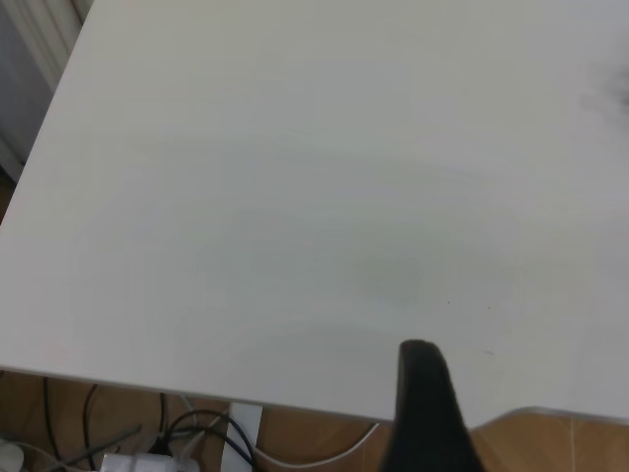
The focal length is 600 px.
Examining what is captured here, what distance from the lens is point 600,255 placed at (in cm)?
50.2

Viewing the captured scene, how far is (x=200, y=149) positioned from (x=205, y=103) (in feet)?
0.175

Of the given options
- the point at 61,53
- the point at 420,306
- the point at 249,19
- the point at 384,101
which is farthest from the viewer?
the point at 61,53

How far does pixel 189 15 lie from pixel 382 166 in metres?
0.273

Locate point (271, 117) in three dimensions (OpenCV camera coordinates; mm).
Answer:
(-41, -113, 582)

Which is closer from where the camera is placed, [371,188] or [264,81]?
[371,188]

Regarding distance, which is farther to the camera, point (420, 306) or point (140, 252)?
point (140, 252)

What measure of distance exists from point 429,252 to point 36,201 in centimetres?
34.9

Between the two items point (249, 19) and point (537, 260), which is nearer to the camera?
point (537, 260)

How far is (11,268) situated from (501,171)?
432 mm

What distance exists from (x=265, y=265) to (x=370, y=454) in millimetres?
428

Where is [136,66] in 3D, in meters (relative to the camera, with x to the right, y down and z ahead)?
(-0.178, -0.169, 0.616)

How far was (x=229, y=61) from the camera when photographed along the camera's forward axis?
61.5 centimetres

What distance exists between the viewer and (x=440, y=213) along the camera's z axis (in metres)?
0.527

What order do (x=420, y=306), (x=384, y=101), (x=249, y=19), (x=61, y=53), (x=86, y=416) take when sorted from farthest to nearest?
(x=86, y=416)
(x=61, y=53)
(x=249, y=19)
(x=384, y=101)
(x=420, y=306)

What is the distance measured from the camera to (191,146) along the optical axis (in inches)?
22.41

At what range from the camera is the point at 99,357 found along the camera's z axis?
0.480 meters

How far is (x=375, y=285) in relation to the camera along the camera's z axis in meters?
0.499

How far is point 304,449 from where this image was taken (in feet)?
4.920

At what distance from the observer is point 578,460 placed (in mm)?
1427

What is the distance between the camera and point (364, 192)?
0.540 m

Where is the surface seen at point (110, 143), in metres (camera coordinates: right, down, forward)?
(-0.191, -0.087, 0.575)

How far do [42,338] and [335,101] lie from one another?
33.3 cm
